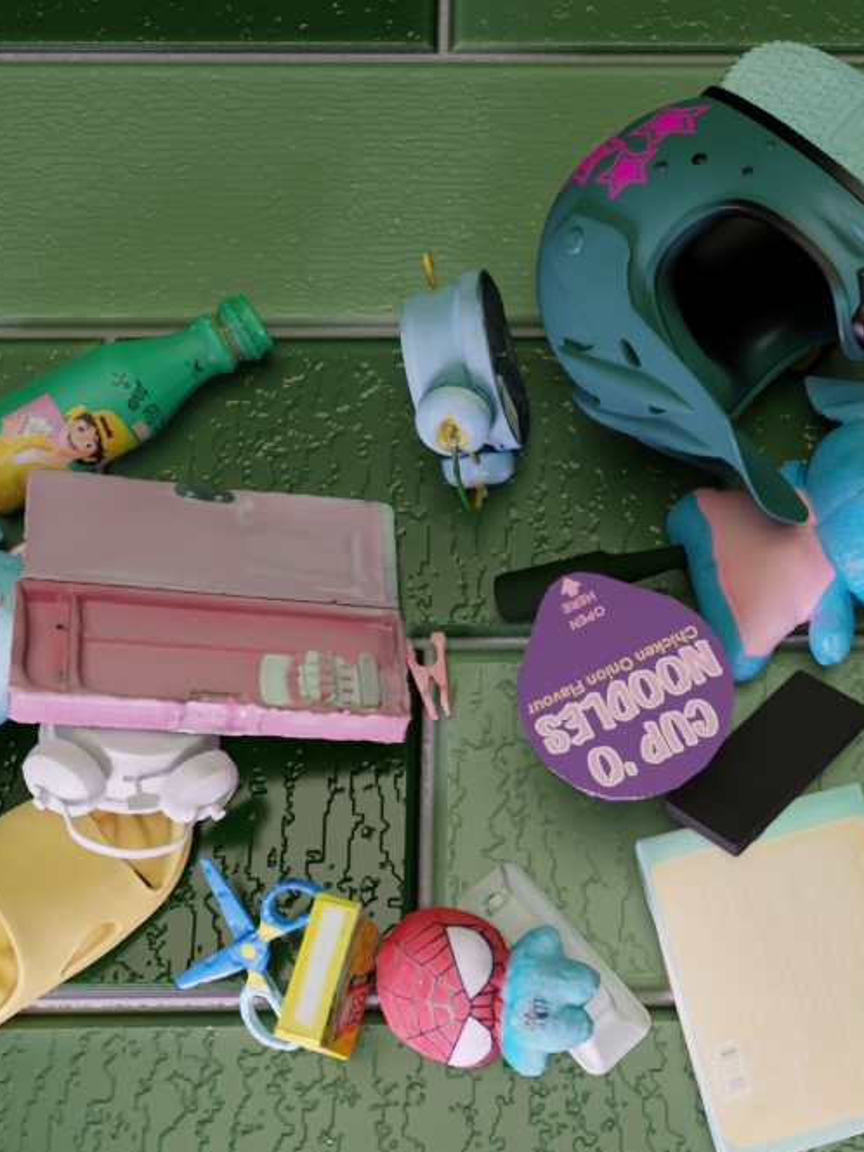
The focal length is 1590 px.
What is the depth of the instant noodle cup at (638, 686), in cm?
94.9
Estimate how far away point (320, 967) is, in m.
0.869
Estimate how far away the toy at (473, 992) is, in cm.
91.7
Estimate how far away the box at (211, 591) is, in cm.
96.7
